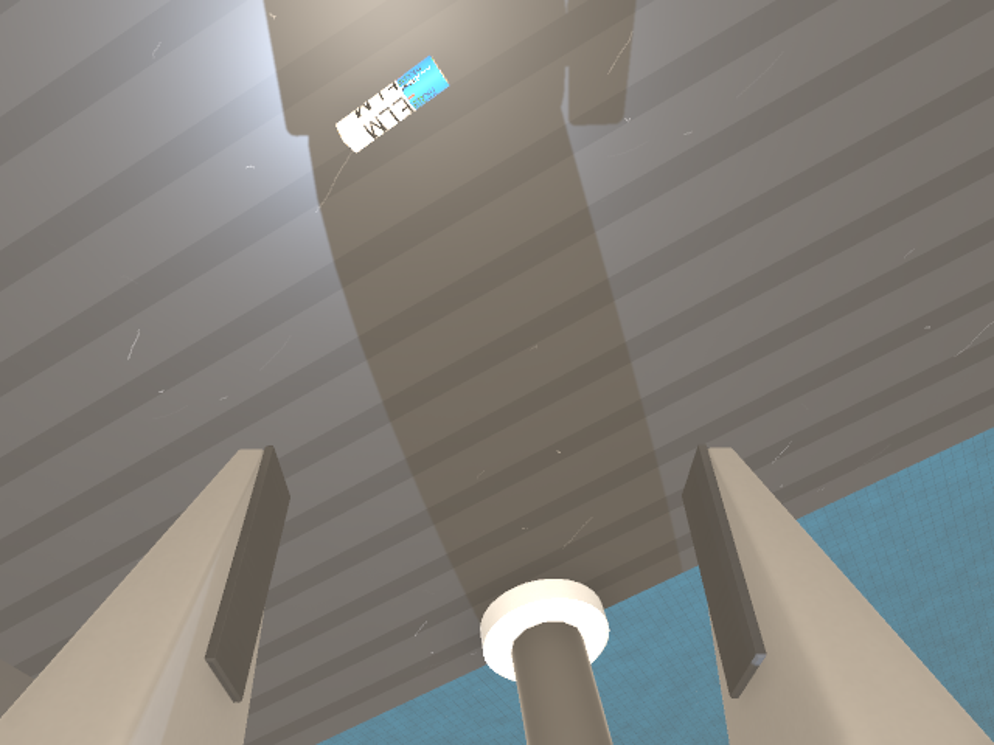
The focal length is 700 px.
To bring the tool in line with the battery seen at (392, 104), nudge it left.
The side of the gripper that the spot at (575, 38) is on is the right.
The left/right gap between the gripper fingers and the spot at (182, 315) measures 5.9 inches to the left.
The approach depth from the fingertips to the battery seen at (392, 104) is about 8.9 inches.
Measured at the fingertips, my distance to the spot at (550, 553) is 15.1 inches.
